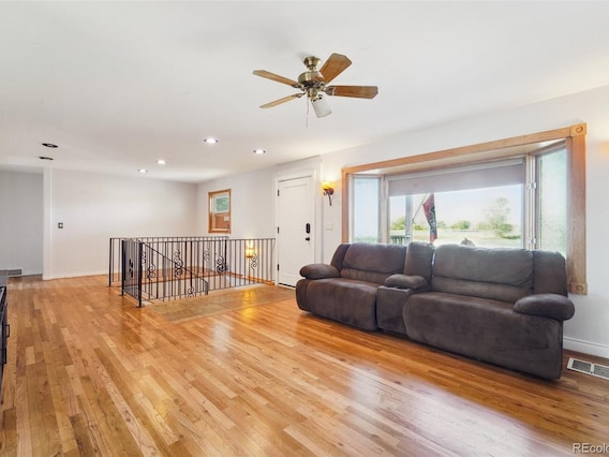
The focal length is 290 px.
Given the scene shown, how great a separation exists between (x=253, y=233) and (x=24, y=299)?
13.1ft

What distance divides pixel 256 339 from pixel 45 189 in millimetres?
6172

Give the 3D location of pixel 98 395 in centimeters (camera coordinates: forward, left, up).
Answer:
(196, 141, -114)

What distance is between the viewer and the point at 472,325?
2.57 meters

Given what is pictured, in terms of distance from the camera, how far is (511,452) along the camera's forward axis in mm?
1533

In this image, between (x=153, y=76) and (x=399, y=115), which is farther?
(x=399, y=115)

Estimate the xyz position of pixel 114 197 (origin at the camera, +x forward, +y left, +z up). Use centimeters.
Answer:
(699, 465, 75)

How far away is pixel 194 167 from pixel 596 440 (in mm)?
6441

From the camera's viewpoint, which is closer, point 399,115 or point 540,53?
point 540,53

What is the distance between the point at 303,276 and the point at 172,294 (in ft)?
8.51

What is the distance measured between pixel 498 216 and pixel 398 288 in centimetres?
191

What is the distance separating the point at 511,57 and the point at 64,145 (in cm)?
561

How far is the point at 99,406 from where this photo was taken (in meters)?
1.84

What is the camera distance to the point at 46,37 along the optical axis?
1.85 meters

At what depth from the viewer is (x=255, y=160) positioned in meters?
5.45

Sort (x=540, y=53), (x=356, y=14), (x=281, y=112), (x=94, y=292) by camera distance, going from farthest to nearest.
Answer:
(x=94, y=292), (x=281, y=112), (x=540, y=53), (x=356, y=14)

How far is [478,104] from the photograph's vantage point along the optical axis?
3.01m

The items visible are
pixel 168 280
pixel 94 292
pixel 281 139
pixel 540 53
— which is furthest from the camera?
pixel 168 280

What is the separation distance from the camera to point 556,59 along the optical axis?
7.29 ft

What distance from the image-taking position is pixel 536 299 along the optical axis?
2.34m

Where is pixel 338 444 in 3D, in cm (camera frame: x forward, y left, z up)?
(156, -18, -116)

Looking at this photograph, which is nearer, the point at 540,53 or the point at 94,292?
the point at 540,53

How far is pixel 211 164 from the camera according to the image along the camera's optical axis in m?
5.79
